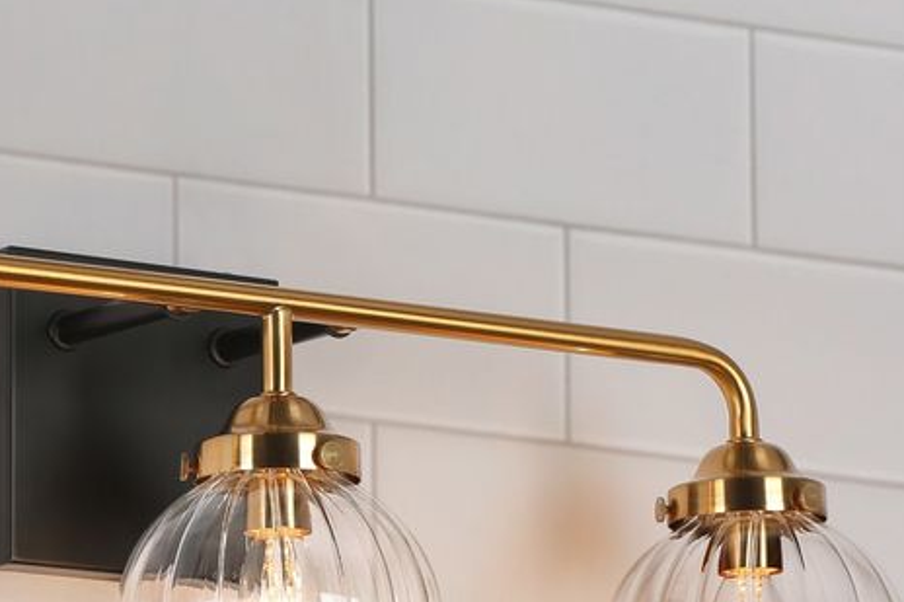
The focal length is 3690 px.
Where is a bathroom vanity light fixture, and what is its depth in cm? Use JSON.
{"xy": [226, 577], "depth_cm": 162.0}
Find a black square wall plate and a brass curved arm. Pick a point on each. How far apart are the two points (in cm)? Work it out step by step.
Black square wall plate: at (92, 419), depth ≈ 171.6 cm
Brass curved arm: at (232, 299), depth ≈ 165.8 cm
Difference in the image plane ≈ 8.4 cm
Depth difference = 171.6 - 165.8 = 5.8 cm
Distance = √(difference in the image plane² + depth difference²) = √(8.4² + 5.8²) = 10.2 cm
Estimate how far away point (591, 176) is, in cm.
186.1
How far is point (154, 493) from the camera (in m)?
1.73
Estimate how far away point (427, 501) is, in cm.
179.4
